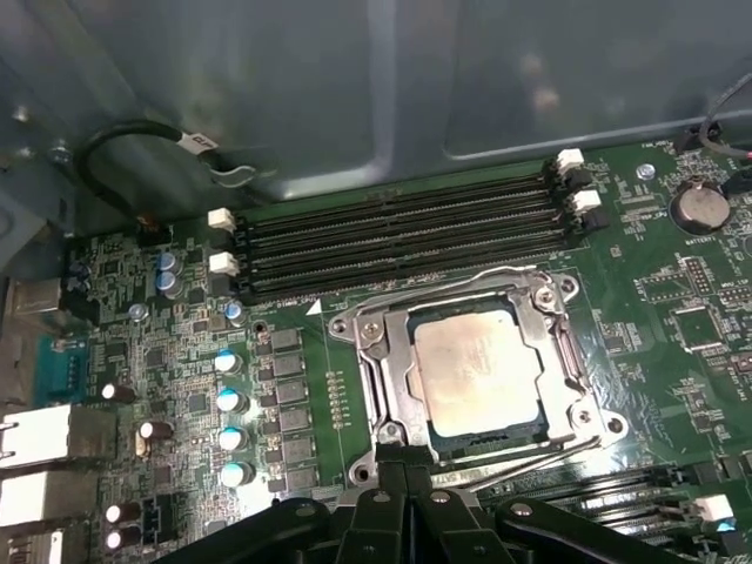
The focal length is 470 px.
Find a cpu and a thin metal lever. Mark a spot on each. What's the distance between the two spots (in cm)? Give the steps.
Cpu: at (476, 375), depth ≈ 17.3 cm
Thin metal lever: at (550, 457), depth ≈ 16.7 cm
Difference in the image plane ≈ 3.9 cm
Depth difference = 17.3 - 16.7 = 0.6 cm
Straight-line distance = √(difference in the image plane² + depth difference²) = √(3.9² + 0.6²) = 3.9 cm
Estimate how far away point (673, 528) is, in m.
0.153
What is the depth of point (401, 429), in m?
0.171
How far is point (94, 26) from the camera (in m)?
0.127
